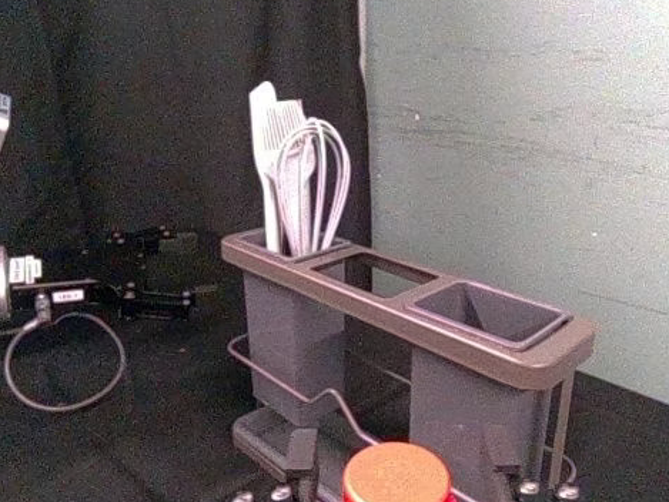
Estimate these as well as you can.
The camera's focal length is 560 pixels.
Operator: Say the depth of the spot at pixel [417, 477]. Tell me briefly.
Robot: Roughly 154 millimetres.
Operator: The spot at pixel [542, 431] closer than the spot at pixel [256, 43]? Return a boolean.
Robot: true
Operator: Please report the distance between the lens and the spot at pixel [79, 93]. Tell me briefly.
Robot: Estimated at 821 millimetres.
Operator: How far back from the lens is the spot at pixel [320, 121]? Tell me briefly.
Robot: About 338 millimetres.
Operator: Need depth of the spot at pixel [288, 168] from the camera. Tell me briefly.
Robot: I'd estimate 366 millimetres.
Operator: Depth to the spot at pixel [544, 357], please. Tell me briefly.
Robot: About 228 millimetres from the camera.
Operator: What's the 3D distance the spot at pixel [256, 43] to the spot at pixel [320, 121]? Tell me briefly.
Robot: I'd say 646 millimetres.
